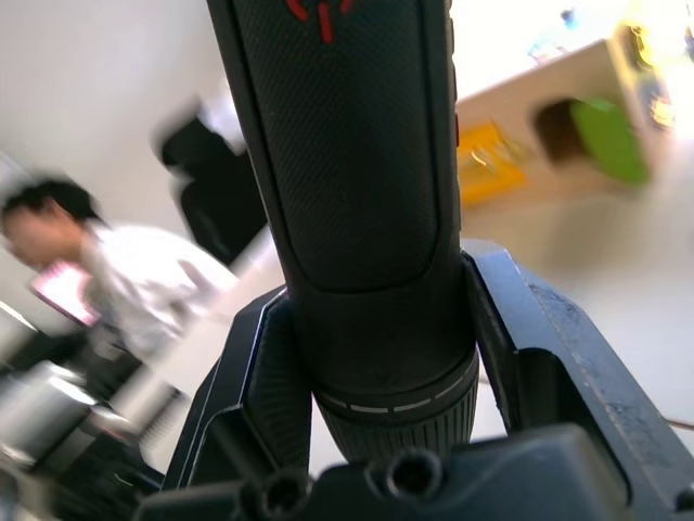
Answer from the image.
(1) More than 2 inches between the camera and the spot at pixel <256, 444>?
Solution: Yes.
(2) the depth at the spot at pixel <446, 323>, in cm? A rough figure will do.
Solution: Depth: 7 centimeters.
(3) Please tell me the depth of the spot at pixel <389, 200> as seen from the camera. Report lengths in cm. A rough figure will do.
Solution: Looks like 6 centimeters.
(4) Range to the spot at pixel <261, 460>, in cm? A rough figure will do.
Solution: That's 6 centimeters.
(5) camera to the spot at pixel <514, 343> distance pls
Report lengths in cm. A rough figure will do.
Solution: About 6 centimeters from the camera.
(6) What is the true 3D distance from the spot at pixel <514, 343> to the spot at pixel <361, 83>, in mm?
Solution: I get 41 millimeters.
